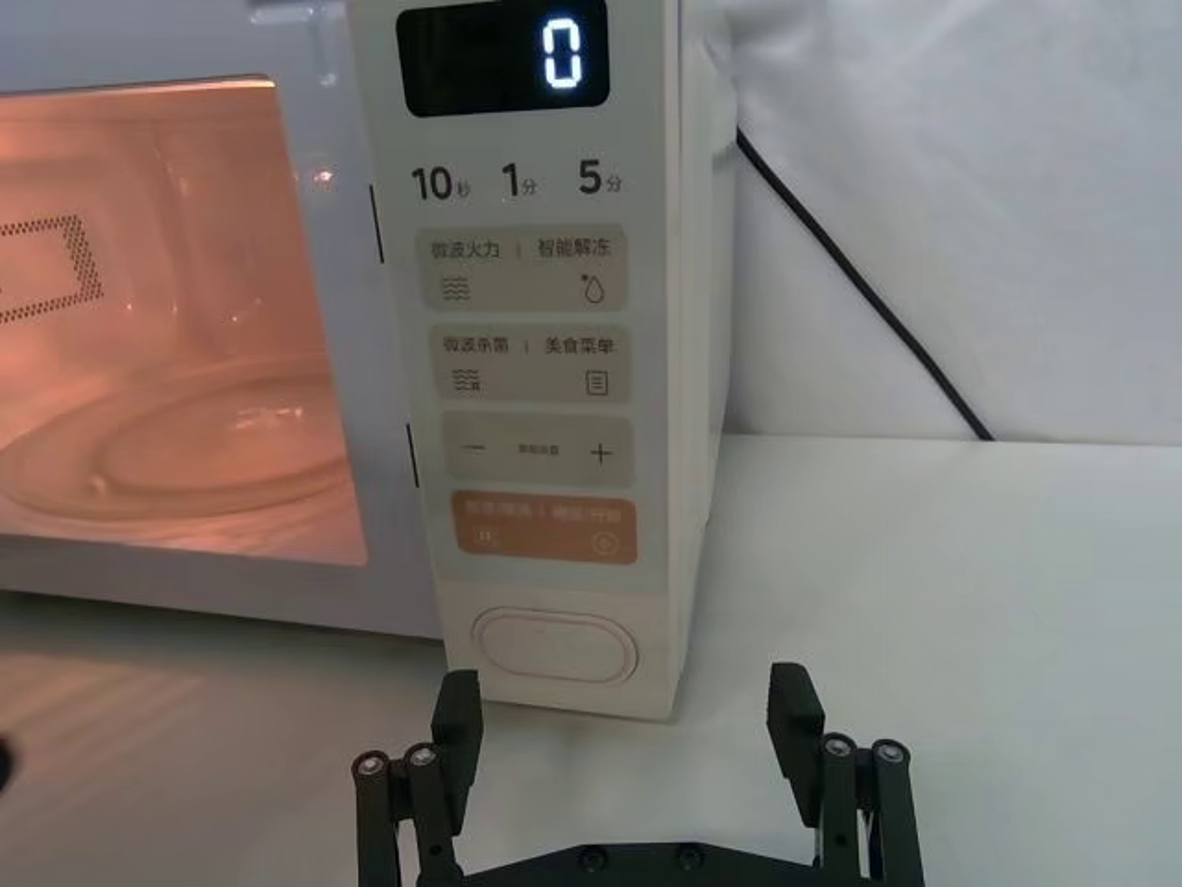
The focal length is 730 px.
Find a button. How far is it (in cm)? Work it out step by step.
Location: (580, 647)
Edge pixels: (474, 637), (636, 654)
Size in the image = √((636 − 474)² + (654 − 637)²) = 163 px
Actual size ≈ 5.6 cm
Distance = focal length × actual size ÷ size in the image = 730 × 5.6 ÷ 163 = 25.1 cm
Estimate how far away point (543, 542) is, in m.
0.23
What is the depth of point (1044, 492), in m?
0.41
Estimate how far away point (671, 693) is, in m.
0.25
